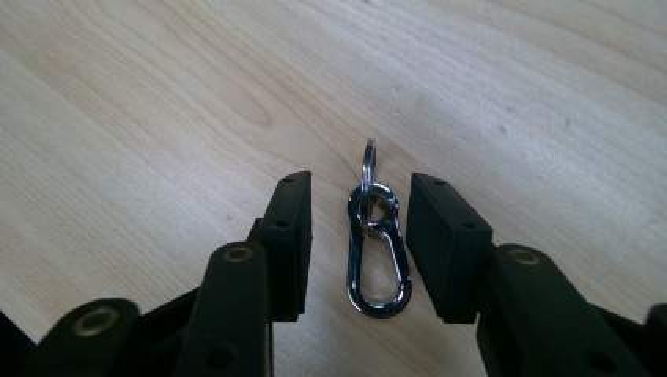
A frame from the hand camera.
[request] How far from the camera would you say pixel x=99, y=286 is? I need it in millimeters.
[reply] It's 143 millimeters away.
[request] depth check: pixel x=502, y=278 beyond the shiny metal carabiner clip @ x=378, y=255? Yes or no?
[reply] no
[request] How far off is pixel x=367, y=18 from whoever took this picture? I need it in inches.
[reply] It's 5.2 inches away.
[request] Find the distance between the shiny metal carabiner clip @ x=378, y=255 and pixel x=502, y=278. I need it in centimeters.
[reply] It's about 6.3 centimeters.
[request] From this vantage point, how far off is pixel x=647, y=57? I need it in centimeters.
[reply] About 11.8 centimeters from the camera.
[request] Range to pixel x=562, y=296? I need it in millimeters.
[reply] Estimated at 61 millimeters.
